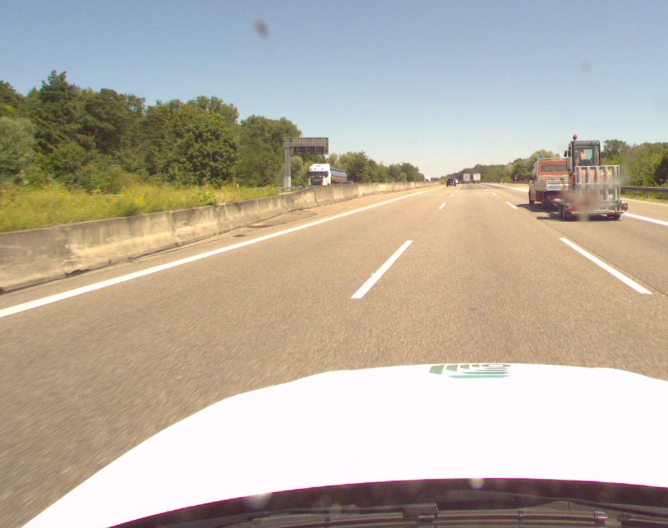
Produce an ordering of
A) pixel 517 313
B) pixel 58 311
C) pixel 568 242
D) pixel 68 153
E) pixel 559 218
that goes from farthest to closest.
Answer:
pixel 68 153 > pixel 559 218 > pixel 568 242 > pixel 58 311 > pixel 517 313

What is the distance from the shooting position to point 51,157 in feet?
262

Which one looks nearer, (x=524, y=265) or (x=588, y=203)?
(x=524, y=265)

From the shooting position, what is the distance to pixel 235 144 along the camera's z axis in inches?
2669

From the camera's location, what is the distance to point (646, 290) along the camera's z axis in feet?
19.2

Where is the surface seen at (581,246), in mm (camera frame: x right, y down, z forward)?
(5249, -274, 9861)

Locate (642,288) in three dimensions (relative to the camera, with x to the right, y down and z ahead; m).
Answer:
(4.02, 0.39, 5.96)

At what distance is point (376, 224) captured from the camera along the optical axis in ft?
54.9

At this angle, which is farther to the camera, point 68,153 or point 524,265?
point 68,153

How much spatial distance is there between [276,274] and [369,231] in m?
6.62

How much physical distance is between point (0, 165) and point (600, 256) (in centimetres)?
4499

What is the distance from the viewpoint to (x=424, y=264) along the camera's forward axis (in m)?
8.78

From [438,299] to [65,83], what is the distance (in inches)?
3797

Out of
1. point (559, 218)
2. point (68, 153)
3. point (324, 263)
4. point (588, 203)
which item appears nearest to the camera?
point (324, 263)

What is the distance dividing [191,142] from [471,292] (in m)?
63.7

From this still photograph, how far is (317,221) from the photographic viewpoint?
18824 millimetres

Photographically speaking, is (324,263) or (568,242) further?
(568,242)

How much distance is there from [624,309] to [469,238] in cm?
711

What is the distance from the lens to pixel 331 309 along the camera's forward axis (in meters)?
6.14

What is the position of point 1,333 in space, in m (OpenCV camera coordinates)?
(-3.17, 0.60, 6.25)

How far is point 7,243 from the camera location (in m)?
8.98

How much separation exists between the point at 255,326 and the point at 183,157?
63178 millimetres

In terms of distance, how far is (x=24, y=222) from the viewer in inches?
376
